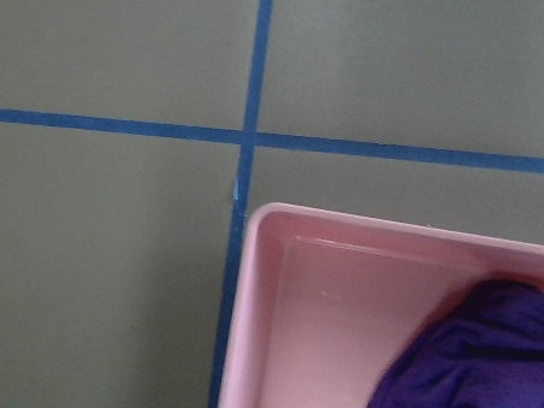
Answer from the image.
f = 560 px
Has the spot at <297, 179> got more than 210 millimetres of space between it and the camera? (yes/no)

yes

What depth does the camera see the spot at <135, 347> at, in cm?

38.1 centimetres

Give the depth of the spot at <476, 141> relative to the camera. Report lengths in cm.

37.4 centimetres

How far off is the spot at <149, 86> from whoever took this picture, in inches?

15.9 inches

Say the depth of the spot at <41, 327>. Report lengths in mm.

390 millimetres

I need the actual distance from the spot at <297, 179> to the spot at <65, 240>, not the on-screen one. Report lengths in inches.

6.7 inches

